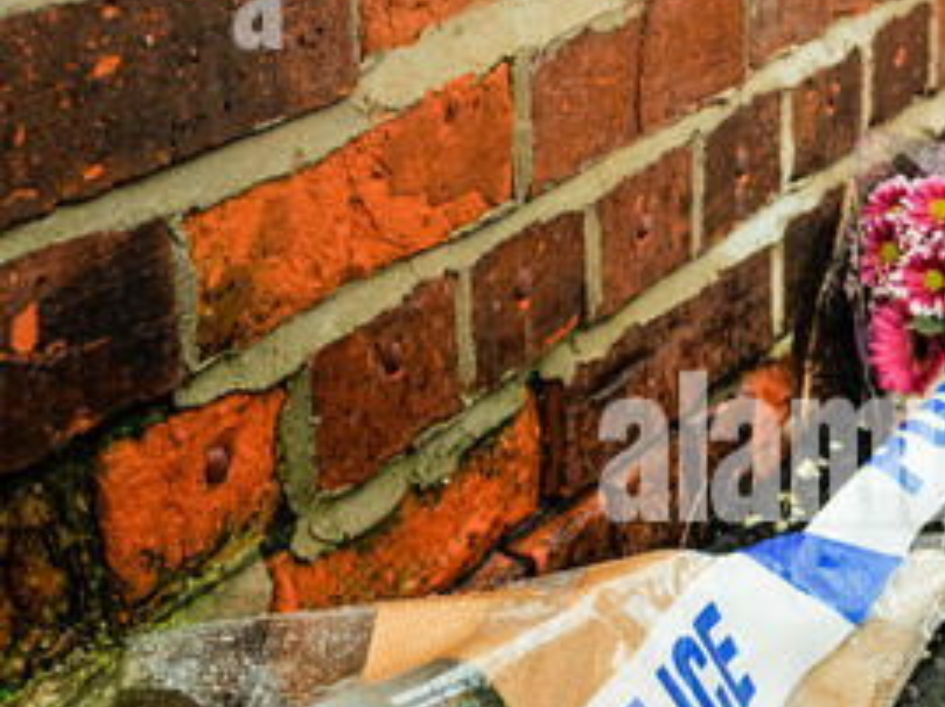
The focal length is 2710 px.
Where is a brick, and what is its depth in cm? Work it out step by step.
Location: (351, 211)
Edges: (201, 302), (512, 113)
Span in the image = sqrt((512 - 201)^2 + (302 - 113)^2) = 364 px
True span: about 15.6 cm
Depth = focal length * true span / span in the image = 2710 * 15.6 / 364 = 116.1 cm
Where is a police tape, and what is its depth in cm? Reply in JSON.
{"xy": [778, 631], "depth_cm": 130.7}
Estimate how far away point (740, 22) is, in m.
1.403
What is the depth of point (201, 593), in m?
1.137
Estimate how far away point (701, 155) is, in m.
1.398
